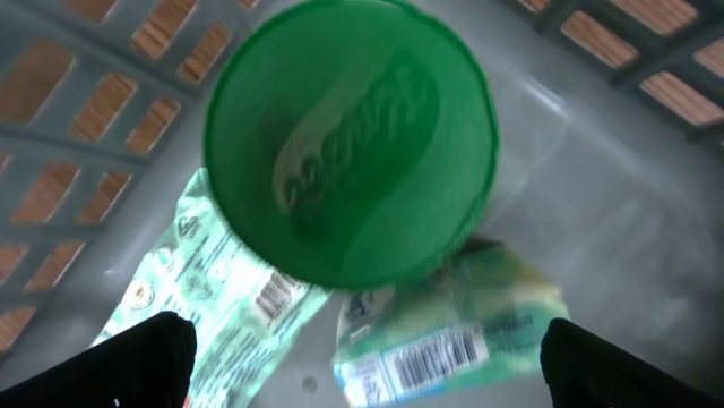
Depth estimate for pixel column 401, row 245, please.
8.0 cm
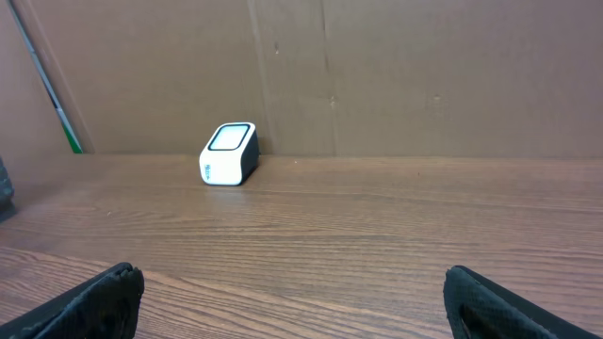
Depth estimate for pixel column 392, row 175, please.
54.2 cm
